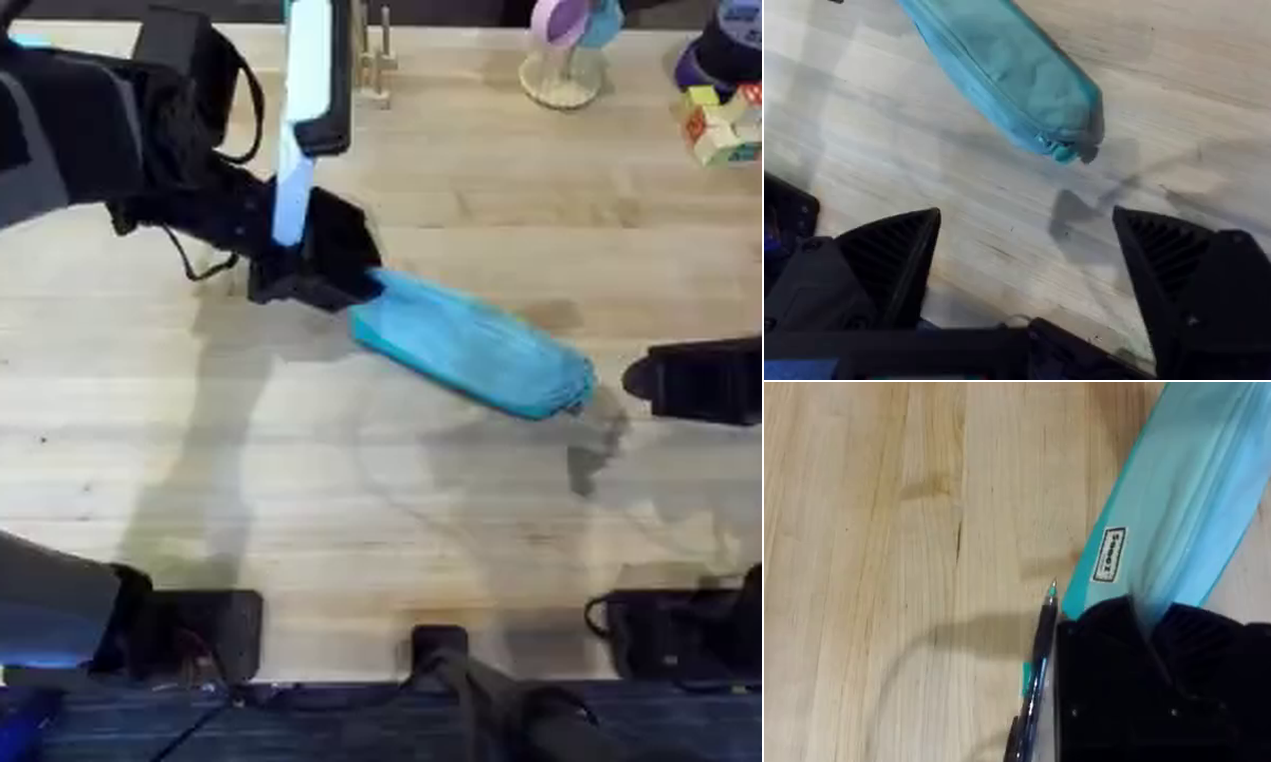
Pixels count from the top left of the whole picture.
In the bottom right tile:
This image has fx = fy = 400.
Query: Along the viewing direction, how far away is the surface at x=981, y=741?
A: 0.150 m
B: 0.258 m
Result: B
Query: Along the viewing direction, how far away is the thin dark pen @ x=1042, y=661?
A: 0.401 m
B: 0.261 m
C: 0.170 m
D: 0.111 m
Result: B
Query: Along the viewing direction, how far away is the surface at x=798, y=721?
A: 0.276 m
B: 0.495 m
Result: A
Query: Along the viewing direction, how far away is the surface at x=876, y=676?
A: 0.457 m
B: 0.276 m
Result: B
